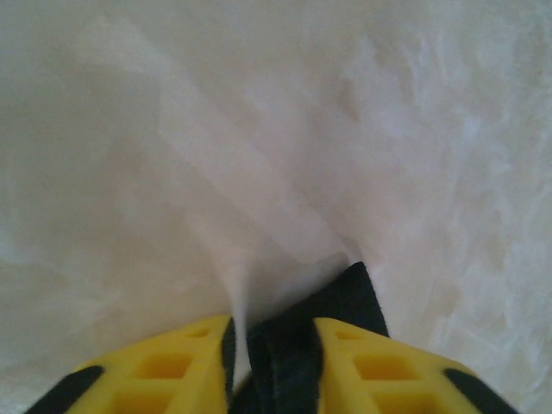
(1) please estimate depth for the spot at pixel (303,153)
Tell me briefly.
Solution: Close to 9.3 centimetres.
(2) What's the distance from my viewpoint to the spot at pixel (304,398)? Tell me briefly.
Solution: Roughly 9.7 centimetres from the viewpoint.
(3) Would you say the spot at pixel (103,219) is behind the spot at pixel (431,84), depth-wise, from the camera's view?
Solution: Nope.
(4) Estimate, in the real 3D scene, the distance from the spot at pixel (307,111) to the spot at pixel (303,153). Tell me briefly.
Solution: Approximately 1.1 centimetres.
(5) depth of the spot at pixel (81,235)
Tell me briefly.
Solution: Roughly 7.3 centimetres from the viewpoint.
